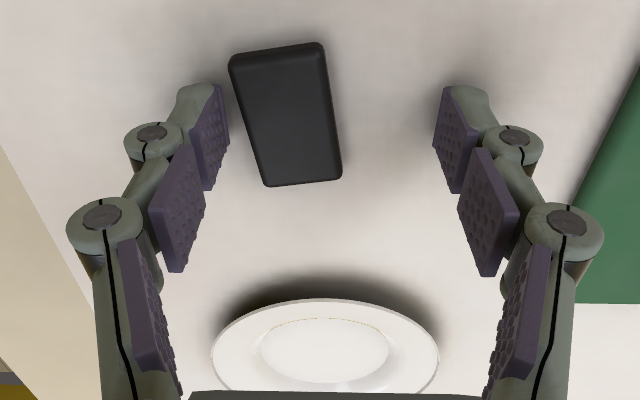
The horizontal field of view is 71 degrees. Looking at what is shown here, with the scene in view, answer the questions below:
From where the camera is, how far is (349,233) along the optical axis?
19.1 centimetres

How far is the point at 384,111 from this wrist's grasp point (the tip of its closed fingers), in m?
0.025

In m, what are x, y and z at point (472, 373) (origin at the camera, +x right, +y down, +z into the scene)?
(0.091, 0.104, 0.267)

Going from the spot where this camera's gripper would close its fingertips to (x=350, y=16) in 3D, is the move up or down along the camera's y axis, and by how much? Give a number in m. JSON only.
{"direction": "up", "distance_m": 0.035}

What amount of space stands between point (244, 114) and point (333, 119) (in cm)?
2.9

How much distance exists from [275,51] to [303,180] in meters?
0.047

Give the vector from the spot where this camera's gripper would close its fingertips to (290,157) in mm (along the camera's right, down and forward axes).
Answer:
(-14, 5, 16)

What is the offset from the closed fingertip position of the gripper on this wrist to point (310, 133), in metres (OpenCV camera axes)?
(-0.007, -0.003, 0.009)

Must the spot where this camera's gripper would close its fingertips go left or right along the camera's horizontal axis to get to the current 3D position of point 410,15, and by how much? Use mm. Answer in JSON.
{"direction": "right", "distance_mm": 23}

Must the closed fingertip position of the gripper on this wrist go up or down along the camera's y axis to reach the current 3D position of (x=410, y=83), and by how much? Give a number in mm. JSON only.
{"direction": "up", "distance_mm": 19}

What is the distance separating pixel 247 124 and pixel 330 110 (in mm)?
28

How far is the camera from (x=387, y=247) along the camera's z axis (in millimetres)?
196

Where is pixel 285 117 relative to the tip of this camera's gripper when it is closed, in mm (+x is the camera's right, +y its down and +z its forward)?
(-15, -7, 5)

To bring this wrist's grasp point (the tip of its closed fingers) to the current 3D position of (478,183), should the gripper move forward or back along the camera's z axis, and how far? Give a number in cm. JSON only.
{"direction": "back", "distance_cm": 2.9}

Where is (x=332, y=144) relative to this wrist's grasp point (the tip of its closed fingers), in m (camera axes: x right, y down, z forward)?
(0.001, 0.001, 0.012)

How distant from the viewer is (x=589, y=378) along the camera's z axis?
26.9 cm

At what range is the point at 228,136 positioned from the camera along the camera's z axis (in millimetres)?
152

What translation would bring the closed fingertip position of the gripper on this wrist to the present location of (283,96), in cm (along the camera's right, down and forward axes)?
(-1.5, -1.3, 0.0)

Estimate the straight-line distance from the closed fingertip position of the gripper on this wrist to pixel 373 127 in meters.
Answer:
0.024

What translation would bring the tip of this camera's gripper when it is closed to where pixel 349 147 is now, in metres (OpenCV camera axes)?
(0.007, 0.000, 0.023)
